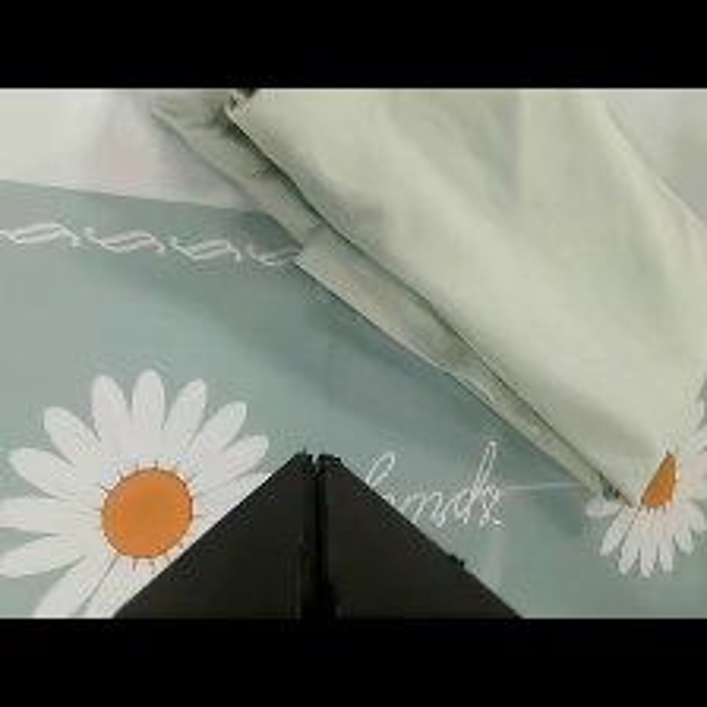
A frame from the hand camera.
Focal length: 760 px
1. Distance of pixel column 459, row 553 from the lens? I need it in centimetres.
roughly 39.5 centimetres
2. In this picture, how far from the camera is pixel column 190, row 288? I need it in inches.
roughly 12.7 inches
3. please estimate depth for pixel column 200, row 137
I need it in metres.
roughly 0.323 metres
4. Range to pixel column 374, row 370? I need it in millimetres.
roughly 368 millimetres
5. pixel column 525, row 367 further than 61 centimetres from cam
nope
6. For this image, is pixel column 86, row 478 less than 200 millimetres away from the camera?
nope
